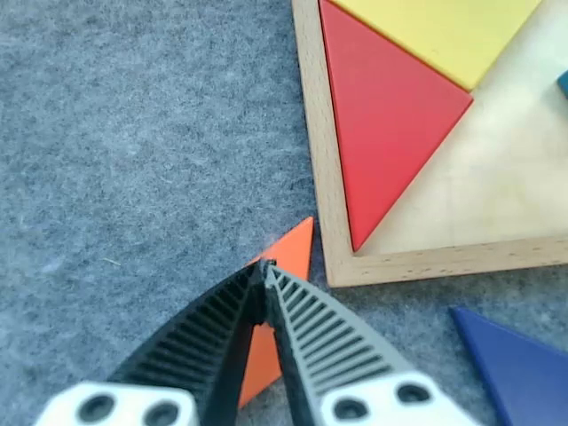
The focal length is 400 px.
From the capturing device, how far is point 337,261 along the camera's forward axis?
0.13m

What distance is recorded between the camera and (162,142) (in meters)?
0.15

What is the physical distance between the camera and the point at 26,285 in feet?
0.48

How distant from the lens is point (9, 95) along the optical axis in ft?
0.53

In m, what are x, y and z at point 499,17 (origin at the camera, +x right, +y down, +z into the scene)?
(0.077, -0.070, 0.143)

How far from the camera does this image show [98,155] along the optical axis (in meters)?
0.15

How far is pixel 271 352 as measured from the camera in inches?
5.02

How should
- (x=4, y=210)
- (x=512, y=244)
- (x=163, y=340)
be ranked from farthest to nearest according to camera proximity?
(x=4, y=210) → (x=512, y=244) → (x=163, y=340)

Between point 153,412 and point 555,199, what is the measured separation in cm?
14.1

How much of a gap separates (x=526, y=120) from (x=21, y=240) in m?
0.19

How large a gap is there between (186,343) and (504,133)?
0.13 m

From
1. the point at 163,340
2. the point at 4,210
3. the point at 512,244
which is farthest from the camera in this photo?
the point at 4,210

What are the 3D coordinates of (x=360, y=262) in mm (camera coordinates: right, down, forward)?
(25, 16, 133)

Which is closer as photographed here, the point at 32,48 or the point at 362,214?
the point at 362,214

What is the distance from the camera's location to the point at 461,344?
0.441 feet

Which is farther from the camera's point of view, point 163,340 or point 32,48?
point 32,48

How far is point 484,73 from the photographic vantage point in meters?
0.14

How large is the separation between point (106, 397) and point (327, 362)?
0.04m

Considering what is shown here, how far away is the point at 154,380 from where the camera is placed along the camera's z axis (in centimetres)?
8.0

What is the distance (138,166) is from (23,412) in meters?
0.09

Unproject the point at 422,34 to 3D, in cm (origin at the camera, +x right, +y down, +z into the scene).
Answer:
(4.9, -6.4, 14.4)

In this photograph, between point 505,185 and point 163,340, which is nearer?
point 163,340

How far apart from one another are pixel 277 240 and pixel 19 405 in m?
0.10
